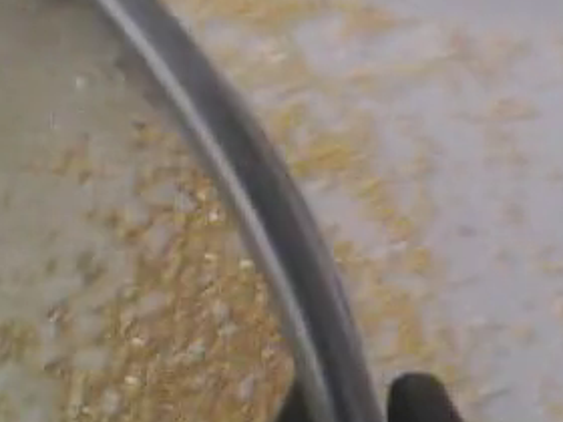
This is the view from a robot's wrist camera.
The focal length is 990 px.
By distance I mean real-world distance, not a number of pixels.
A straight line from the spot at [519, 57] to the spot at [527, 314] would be 5.6cm long.
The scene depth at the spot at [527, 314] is 20.8cm.
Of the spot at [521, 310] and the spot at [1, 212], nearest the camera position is the spot at [1, 212].
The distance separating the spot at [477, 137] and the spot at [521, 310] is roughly 3.9cm.
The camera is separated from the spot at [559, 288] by 20.7cm.
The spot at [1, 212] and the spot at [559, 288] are 11.9cm apart.
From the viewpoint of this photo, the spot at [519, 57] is 21.4cm away.
